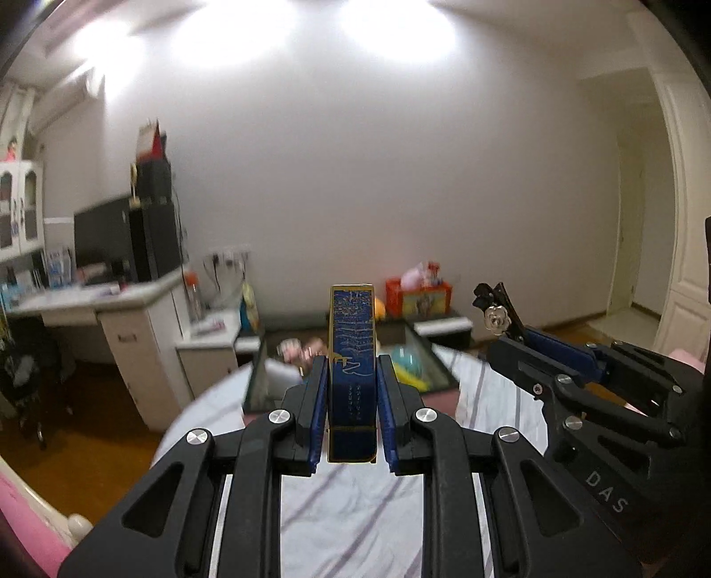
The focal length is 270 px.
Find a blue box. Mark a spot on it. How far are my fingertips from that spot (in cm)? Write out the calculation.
Where the fingertips would meet: pixel (348, 364), depth ≈ 13.1 cm
Blue box: pixel (352, 356), depth ≈ 11.3 cm
Forward = object depth - fingertip depth = 11.3 - 13.1 = -1.8 cm
Right of the fingertips ≈ 0.2 cm
Down from the fingertips ≈ -0.8 cm
Total distance = √(forward² + right² + down²) = √((-1.8)² + 0.2² + (-0.8)²) = 2.0 cm
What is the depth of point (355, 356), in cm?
11.3
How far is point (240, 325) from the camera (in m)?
1.277
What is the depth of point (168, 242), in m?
1.120
